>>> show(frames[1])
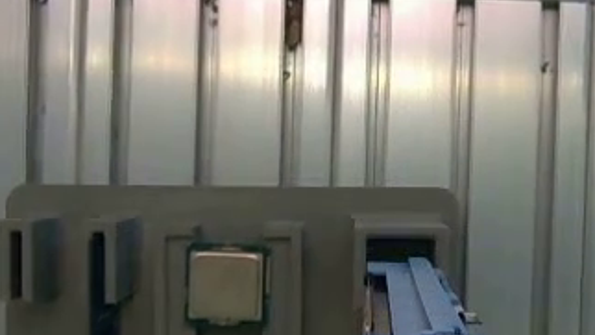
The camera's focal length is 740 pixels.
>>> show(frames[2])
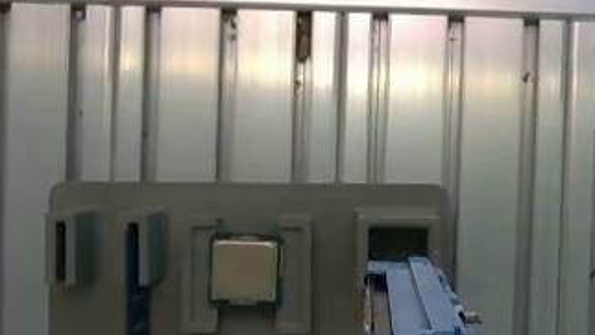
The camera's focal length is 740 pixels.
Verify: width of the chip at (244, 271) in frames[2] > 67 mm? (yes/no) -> no
